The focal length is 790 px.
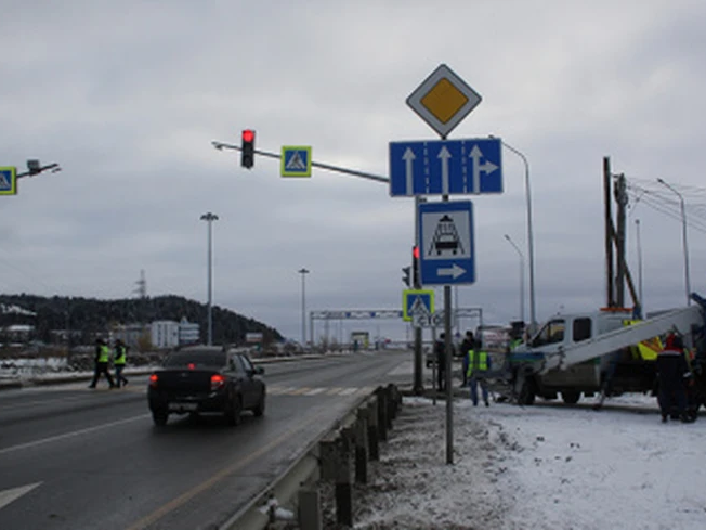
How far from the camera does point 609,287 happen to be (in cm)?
2958

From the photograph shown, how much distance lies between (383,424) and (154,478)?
488cm

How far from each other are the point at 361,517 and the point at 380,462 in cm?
327

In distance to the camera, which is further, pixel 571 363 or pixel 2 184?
pixel 2 184

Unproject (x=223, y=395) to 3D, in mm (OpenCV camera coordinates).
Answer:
(-2487, 2497, 15207)

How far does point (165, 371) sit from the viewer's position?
604 inches

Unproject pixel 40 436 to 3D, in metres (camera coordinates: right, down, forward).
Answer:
(-5.25, 2.88, 13.26)

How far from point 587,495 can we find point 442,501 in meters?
1.38

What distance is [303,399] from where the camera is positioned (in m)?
22.8

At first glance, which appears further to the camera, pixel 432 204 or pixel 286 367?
pixel 286 367

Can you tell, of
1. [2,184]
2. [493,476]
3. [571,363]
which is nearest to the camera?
[493,476]

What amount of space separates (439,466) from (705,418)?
8.02 metres

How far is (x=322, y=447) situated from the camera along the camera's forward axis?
734 centimetres

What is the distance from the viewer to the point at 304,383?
3204 centimetres

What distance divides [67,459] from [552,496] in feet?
22.0

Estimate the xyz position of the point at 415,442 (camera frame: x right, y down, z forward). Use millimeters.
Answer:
(977, 2787, 12462)

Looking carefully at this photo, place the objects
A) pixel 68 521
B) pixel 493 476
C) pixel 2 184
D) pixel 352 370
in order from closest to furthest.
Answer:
pixel 68 521 → pixel 493 476 → pixel 2 184 → pixel 352 370

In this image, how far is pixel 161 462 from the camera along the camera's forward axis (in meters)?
10.8

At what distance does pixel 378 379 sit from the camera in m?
35.1

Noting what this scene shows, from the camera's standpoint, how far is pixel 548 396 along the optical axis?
1929 centimetres

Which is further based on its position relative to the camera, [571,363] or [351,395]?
[351,395]

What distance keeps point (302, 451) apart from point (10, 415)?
821 cm

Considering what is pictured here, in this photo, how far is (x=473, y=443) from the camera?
11.8 meters
